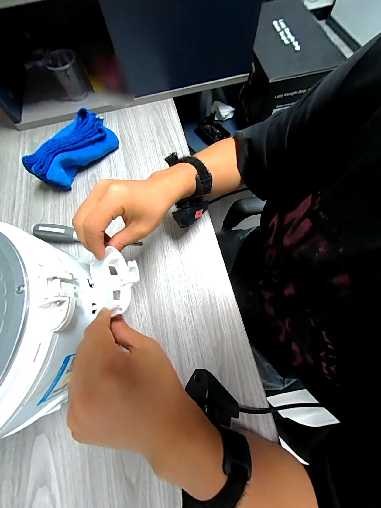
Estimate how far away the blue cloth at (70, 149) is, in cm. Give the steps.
Edges: (34, 176), (102, 119)
Physical size: about 18.8 cm
Size in the image = sqrt((102 - 34)^2 + (176 - 119)^2) = 89 px
Focal length: about 190 px
Distance = focal length * physical size / size in the image = 190 * 18.8 / 89 = 40.1 cm
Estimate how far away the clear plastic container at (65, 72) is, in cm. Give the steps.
Edges: (51, 51), (84, 98)
Physical size: about 13.8 cm
Size in the image = sqrt((84 - 51)^2 + (98 - 51)^2) = 57 px
Distance = focal length * physical size / size in the image = 190 * 13.8 / 57 = 46.0 cm
